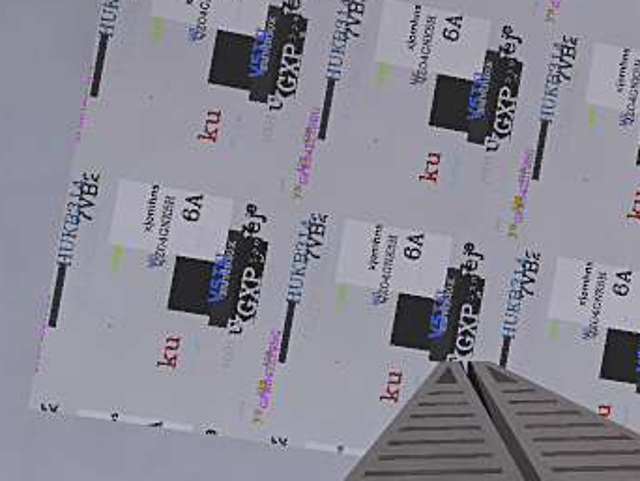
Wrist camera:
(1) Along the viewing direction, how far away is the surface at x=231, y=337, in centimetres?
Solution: 25.6 cm
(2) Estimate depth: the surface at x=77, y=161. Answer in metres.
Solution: 0.246 m
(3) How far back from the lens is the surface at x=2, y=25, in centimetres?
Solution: 24.0 cm
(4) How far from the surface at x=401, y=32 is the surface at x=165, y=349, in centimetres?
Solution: 13.1 cm
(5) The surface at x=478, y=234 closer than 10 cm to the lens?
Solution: No
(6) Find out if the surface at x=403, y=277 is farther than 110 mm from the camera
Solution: Yes
